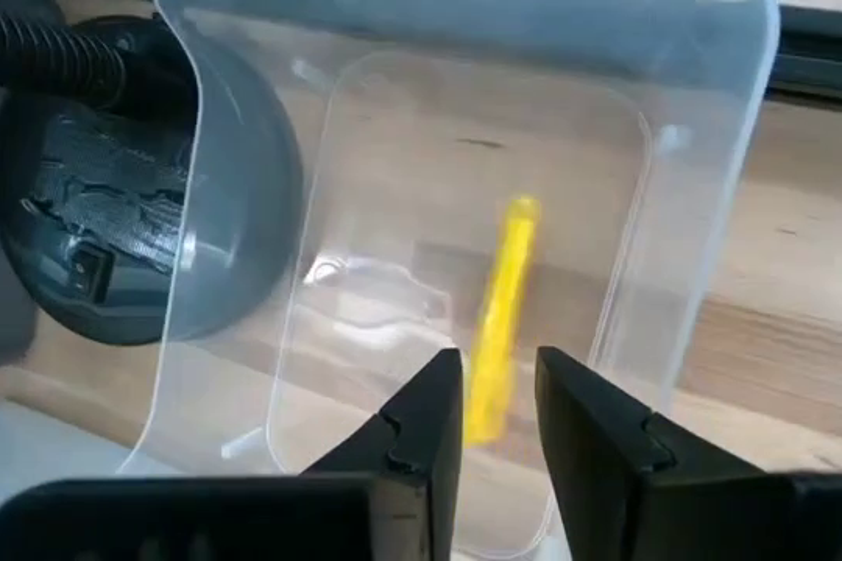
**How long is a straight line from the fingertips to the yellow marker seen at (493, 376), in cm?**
About 7.6 cm.

